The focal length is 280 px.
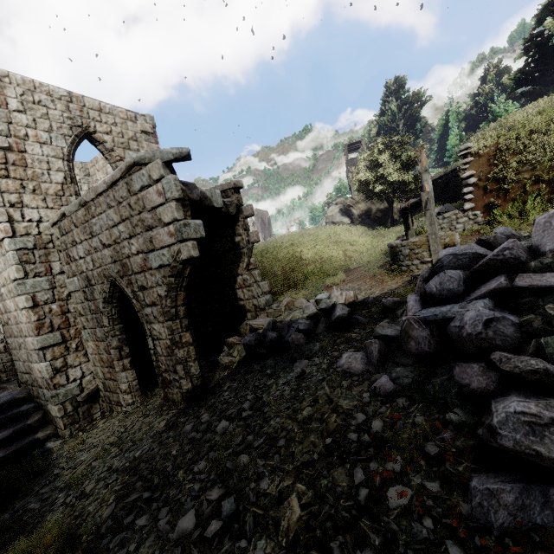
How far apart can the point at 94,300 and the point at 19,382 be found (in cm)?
508

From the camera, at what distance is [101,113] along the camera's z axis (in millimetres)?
10422

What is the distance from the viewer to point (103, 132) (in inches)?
408

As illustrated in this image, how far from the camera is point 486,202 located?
965cm

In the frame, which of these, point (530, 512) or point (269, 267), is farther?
point (269, 267)

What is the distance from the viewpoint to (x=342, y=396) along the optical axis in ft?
14.0

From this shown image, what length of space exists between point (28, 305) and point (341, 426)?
9.01m

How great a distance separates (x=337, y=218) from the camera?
35.5m

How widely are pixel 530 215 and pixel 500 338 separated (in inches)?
281

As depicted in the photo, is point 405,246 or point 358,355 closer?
point 358,355

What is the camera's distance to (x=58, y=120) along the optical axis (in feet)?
30.2

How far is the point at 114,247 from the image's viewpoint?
692cm

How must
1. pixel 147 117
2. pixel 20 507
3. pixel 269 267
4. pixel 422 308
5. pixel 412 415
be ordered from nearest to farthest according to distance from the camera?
pixel 412 415
pixel 422 308
pixel 20 507
pixel 147 117
pixel 269 267

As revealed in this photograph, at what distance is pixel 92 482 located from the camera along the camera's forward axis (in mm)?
4941

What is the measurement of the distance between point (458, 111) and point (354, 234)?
125 ft

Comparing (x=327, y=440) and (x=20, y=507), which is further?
(x=20, y=507)

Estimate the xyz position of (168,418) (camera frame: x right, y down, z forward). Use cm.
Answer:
(-239, 312, 610)

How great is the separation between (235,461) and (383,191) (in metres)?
24.4

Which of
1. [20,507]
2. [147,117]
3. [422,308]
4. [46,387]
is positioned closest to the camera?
[422,308]

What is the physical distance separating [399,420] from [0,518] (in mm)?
7327

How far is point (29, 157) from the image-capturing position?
843cm

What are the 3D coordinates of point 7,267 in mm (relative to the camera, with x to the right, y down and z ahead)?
(-7924, -293, 8141)

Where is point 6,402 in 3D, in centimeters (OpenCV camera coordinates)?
(-855, 395, 876)
